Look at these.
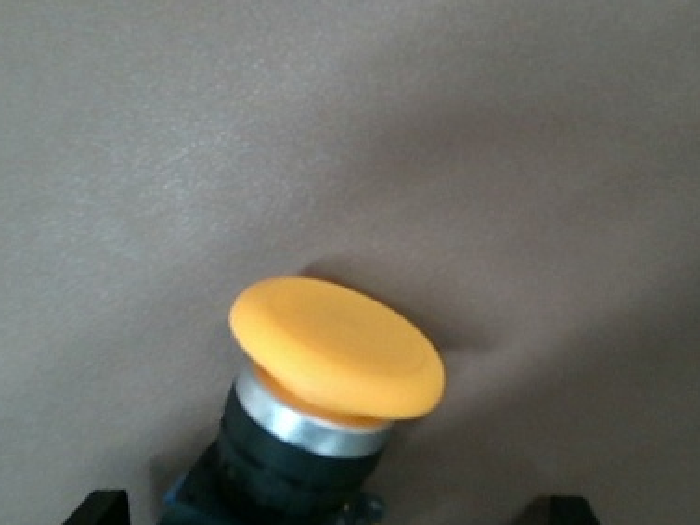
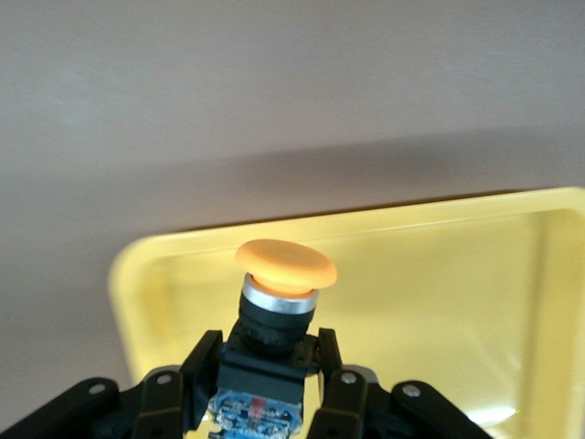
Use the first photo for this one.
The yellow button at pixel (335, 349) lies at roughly 11.9 centimeters from the camera.
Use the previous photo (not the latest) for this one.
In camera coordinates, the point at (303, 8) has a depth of 13.5 centimeters.
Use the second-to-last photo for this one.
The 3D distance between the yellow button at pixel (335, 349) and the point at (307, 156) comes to 4.1 centimeters.
